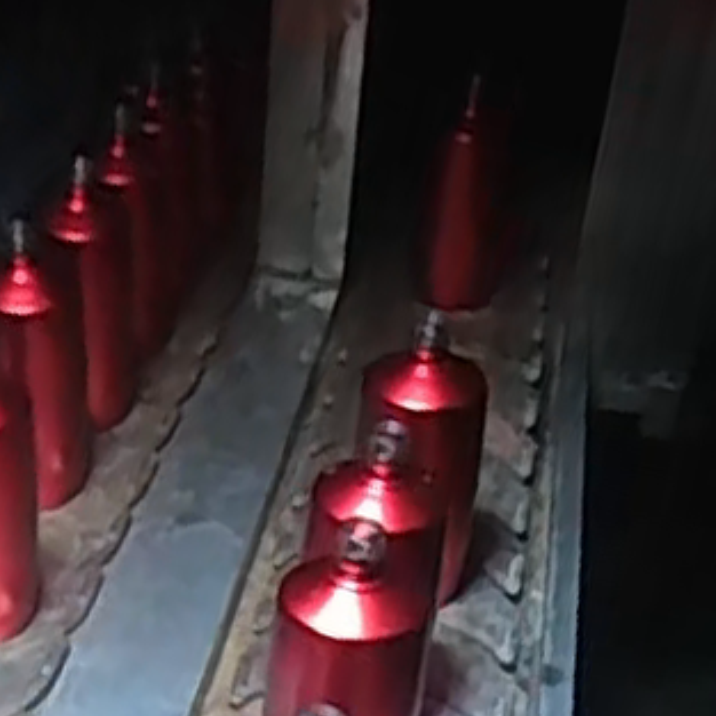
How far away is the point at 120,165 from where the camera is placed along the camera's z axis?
4.021 feet

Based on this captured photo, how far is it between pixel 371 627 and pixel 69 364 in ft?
1.360

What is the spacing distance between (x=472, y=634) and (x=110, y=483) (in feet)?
0.970

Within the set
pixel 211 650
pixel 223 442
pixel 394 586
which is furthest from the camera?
pixel 223 442

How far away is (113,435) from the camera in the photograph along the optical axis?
119.6 cm

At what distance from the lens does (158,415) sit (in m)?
1.226

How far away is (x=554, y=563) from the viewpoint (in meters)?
1.080

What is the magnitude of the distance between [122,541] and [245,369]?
0.865 ft

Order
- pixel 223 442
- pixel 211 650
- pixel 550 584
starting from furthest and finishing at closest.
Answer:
pixel 223 442 → pixel 550 584 → pixel 211 650

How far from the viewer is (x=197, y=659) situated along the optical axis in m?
0.951

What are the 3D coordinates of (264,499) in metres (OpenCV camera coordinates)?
(-0.068, 0.103, 1.105)

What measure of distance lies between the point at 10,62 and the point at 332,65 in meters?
0.283

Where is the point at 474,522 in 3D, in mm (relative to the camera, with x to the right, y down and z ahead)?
(85, 120, 1108)

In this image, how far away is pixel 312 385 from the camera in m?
1.307

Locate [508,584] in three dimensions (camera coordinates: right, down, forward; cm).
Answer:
(10.6, 15.9, 106.2)

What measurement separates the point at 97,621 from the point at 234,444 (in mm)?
228

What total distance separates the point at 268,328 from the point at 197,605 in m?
0.382

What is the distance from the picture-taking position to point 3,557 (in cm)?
95.4

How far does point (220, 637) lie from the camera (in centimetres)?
97.9

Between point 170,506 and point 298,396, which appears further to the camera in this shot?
point 298,396

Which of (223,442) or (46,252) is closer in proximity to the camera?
(46,252)

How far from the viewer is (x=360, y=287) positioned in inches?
58.10
